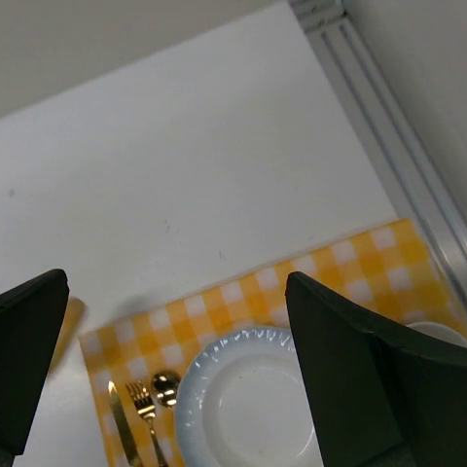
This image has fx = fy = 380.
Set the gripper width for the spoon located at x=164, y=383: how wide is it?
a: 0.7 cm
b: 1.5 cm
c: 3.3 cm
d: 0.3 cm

c

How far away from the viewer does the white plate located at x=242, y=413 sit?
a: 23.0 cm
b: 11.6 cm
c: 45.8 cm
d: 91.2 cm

c

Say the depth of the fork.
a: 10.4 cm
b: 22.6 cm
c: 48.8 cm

c

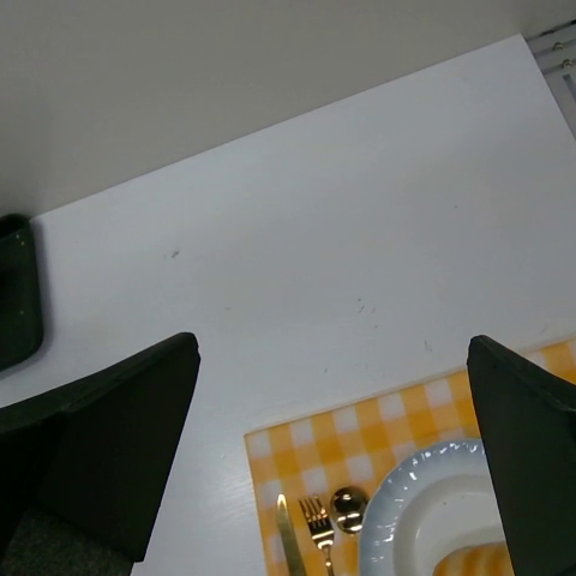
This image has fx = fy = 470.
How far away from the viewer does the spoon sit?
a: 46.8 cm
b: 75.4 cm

a

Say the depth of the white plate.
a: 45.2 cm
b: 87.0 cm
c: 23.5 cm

a

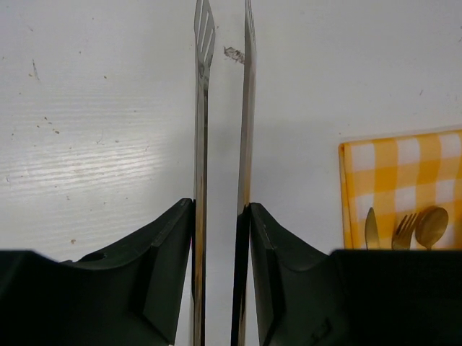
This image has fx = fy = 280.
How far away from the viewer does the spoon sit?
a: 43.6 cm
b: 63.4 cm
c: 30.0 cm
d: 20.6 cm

c

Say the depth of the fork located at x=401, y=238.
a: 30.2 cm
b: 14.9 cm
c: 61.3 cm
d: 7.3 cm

a

